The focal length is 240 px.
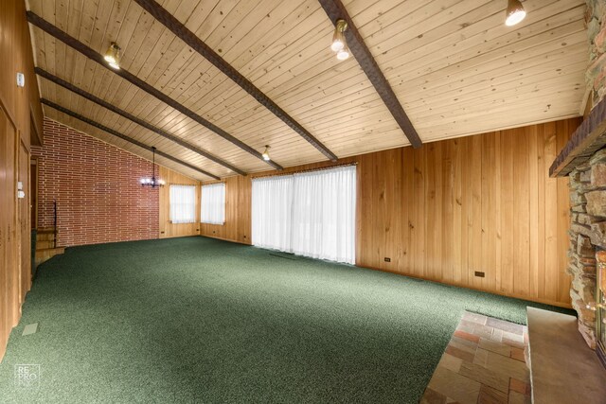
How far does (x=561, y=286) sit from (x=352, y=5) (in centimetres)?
402

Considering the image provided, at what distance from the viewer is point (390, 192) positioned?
450cm

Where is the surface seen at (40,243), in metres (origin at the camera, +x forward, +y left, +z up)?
(5.84, 6.27, -0.99)

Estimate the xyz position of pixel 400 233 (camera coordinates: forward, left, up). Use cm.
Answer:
(438, -173, -56)

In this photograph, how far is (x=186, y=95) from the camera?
400cm

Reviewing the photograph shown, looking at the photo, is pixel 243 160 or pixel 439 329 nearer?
pixel 439 329

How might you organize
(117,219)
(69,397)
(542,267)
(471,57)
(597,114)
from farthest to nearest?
(117,219) → (542,267) → (471,57) → (69,397) → (597,114)

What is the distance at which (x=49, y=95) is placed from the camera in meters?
5.16

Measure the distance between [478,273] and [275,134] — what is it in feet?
13.4

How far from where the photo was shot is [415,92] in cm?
296

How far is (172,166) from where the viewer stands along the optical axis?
853cm

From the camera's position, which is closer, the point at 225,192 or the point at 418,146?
the point at 418,146

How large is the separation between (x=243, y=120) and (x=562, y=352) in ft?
15.1

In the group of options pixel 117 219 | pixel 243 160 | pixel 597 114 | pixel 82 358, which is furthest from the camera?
pixel 117 219

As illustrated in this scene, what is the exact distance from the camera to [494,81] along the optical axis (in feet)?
8.63

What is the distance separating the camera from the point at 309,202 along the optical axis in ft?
19.4

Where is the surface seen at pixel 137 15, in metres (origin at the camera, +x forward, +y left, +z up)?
(2.77, 1.87, 2.11)

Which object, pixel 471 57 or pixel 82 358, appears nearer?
pixel 82 358

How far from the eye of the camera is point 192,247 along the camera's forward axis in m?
6.98

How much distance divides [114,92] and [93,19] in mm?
1793

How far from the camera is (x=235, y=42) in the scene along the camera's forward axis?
9.23 feet

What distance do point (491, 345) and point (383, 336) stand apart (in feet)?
3.01

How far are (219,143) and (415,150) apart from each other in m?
4.19
